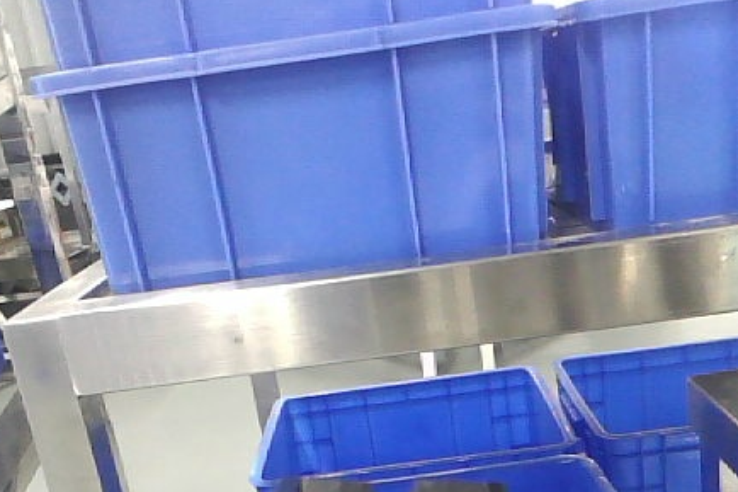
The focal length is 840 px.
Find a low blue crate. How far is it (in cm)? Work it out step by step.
Pixel: (478, 417)
Endpoints: (261, 445), (558, 408)
Size in the image = sqrt((558 - 261)**2 + (445 - 408)**2) = 299 px
Actual size ~ 44.6 cm
Depth = focal length * actual size / size in the image = 840 * 44.6 / 299 = 125.3 cm
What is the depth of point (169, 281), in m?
0.609
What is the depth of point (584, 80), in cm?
60.8
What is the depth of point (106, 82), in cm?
55.2
